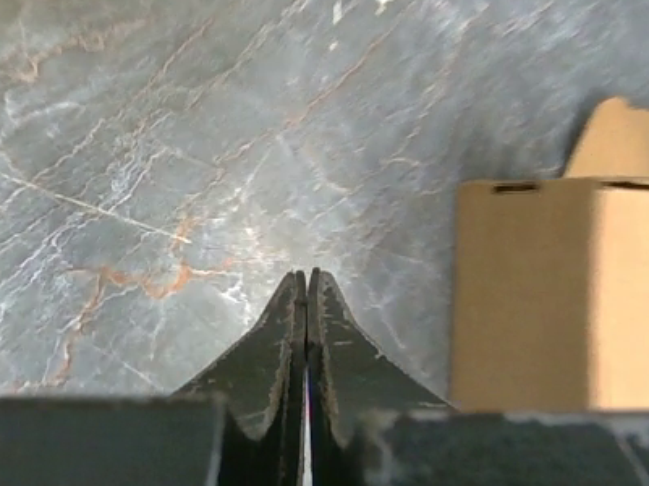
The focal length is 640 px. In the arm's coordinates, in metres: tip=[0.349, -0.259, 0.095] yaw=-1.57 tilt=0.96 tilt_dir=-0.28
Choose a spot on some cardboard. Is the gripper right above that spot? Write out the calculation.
Cardboard: pixel (606, 277)
Spot straight below the gripper: (222, 270)
Error right in the picture ≈ 0.088 m
Error up in the picture ≈ 0.001 m
Picture right, in the arm's axes = (cos(yaw), sin(yaw)) = (cos(-1.57), sin(-1.57)) = (0.001, -1.000)
Picture up, in the arm's axes = (-sin(yaw), cos(yaw)) = (1.000, 0.001)
Move = error right · picture right + error up · picture up = 0.088 · (0.001, -1.000) + 0.001 · (1.000, 0.001) = (0.001, -0.088) m
Target = tip + move = (0.349, -0.259) + (0.001, -0.088) = (0.350, -0.347) m
Length of the move = √(0.001² + (-0.088)²) = 0.088 m
Lined up (within 0.02 m)? 0.088 ≥ 0.02, so no
